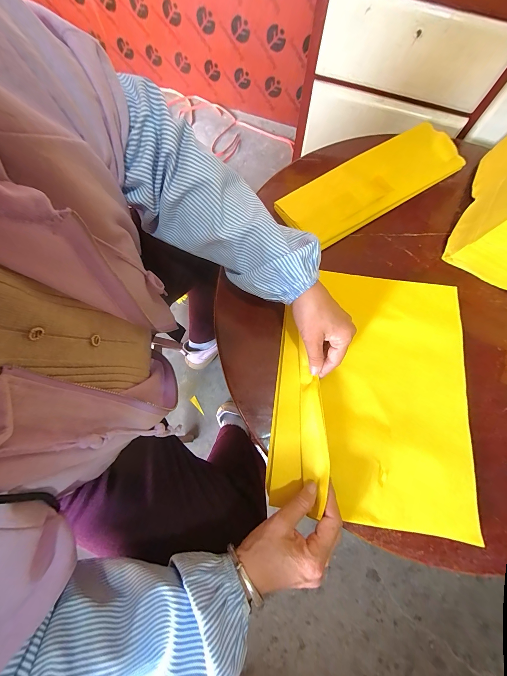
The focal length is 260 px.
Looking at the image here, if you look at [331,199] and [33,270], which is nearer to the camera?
[33,270]

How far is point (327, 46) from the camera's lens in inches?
20.94

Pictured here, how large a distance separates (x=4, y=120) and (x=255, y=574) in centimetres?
41.1

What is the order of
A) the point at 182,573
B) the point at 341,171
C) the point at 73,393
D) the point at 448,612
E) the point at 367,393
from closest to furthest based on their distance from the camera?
the point at 73,393 < the point at 182,573 < the point at 367,393 < the point at 341,171 < the point at 448,612

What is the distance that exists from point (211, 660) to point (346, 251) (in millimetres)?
520

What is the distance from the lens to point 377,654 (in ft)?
2.31

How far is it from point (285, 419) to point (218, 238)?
26.0 cm

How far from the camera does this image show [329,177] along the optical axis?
47.5 centimetres

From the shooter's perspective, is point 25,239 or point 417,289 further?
point 417,289

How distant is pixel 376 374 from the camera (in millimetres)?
388

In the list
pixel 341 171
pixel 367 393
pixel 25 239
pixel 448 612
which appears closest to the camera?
pixel 25 239

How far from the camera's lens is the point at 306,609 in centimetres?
72.6

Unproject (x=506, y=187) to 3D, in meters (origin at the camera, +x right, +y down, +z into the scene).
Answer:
(0.370, -0.220, 0.382)

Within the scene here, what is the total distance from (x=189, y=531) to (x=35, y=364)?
10.67 inches

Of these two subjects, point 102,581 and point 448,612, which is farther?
point 448,612

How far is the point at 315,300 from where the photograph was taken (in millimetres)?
307

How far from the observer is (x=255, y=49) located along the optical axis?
995 mm

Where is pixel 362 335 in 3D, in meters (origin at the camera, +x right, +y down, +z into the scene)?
(0.169, -0.003, 0.405)

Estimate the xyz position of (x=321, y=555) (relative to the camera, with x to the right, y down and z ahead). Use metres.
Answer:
(0.069, 0.223, 0.269)

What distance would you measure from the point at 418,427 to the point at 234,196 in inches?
15.25

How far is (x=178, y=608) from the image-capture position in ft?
0.80

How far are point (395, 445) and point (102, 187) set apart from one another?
445 millimetres

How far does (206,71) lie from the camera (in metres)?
1.12
